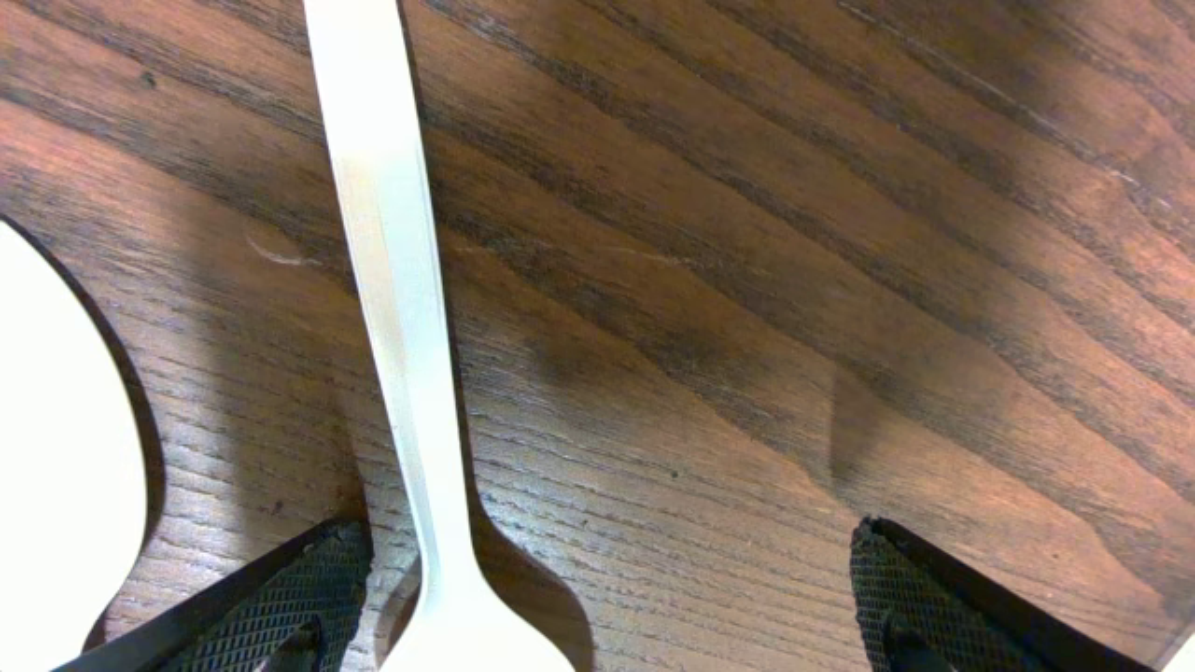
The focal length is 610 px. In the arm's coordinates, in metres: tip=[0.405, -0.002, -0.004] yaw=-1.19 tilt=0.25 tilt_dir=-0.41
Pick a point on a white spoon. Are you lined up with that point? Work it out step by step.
White spoon: at (71, 465)
Where the gripper would land: (588, 523)
Error right in the picture ~ -0.074 m
Error up in the picture ~ 0.018 m
Picture right, in the arm's axes = (cos(yaw), sin(yaw)) = (cos(-1.19), sin(-1.19)) = (0.372, -0.928)
Picture up, in the arm's axes = (-sin(yaw), cos(yaw)) = (0.928, 0.372)
Move = error right * picture right + error up * picture up = -0.074 * (0.372, -0.928) + 0.018 * (0.928, 0.372) = (-0.011, 0.075) m
New position = tip + move = (0.405, -0.002) + (-0.011, 0.075) = (0.394, 0.073) m
Length of the move = sqrt((-0.011)**2 + 0.075**2) = 0.076 m
Lined up (within 0.02 m)? 0.076 >= 0.02, so no
